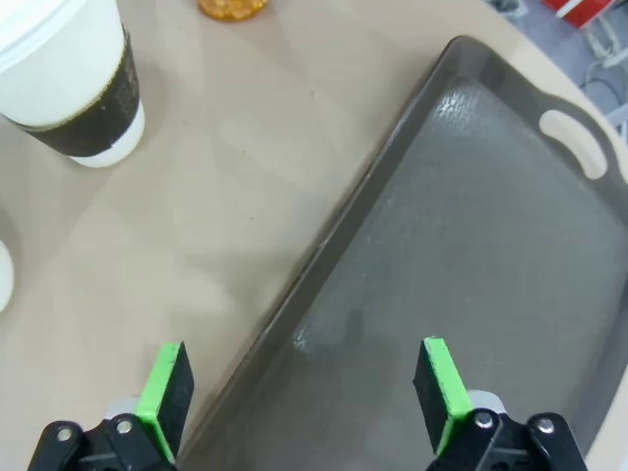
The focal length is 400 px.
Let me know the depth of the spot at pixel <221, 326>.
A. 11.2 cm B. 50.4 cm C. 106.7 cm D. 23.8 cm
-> D. 23.8 cm
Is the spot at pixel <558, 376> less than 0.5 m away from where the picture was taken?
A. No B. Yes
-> B. Yes
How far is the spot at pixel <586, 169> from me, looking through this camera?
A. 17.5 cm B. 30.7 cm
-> B. 30.7 cm
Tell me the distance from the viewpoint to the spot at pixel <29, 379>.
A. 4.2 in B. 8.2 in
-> B. 8.2 in
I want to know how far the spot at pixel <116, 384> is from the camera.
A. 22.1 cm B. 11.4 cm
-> A. 22.1 cm
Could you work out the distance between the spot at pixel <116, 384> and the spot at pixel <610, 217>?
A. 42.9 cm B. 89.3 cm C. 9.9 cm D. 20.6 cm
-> A. 42.9 cm
